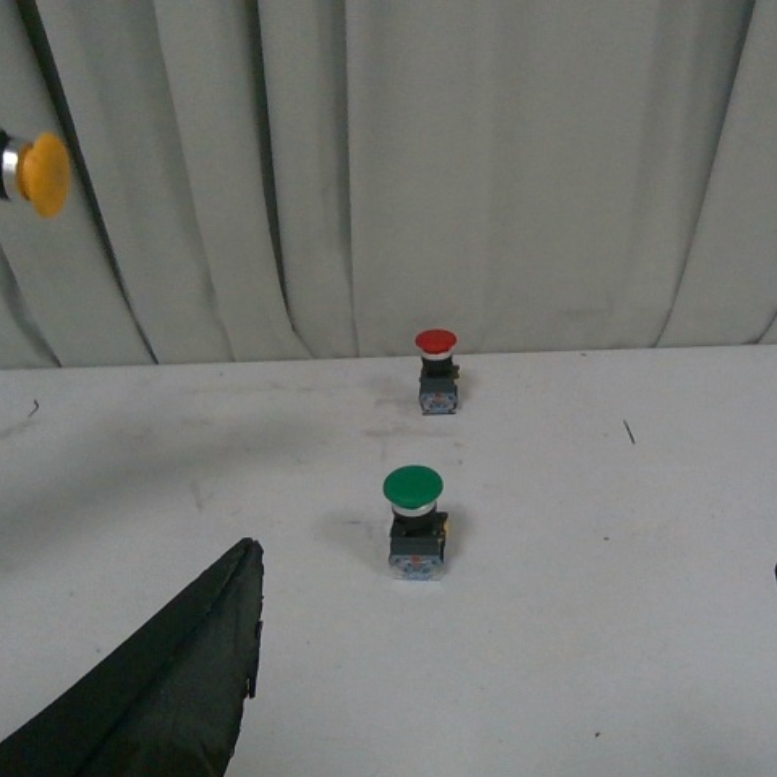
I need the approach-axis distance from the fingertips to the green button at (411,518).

About 0.244 m, forward only.

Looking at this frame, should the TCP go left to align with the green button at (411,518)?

yes

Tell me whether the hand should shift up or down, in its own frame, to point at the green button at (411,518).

Go down.

